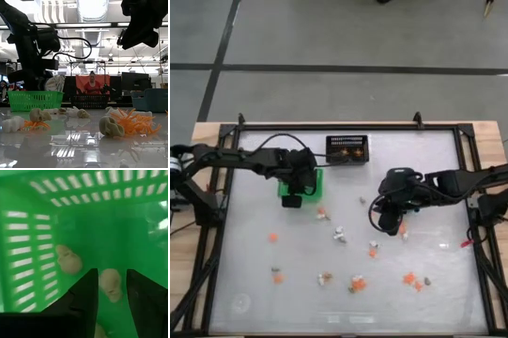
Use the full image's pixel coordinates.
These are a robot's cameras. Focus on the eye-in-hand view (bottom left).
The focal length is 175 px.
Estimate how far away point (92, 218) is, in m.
0.130
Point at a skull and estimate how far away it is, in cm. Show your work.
Location: (110, 284)
Opposite edges: (108, 268), (112, 302)
Apparent size = sqrt((112 - 108)^2 + (302 - 268)^2) = 34 px
Actual size: about 2.5 cm
Distance from the camera = focal length * actual size / apparent size = 175 * 2.5 / 34 = 12.9 cm
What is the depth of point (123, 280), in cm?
13.1
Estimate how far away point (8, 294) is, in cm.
8.9
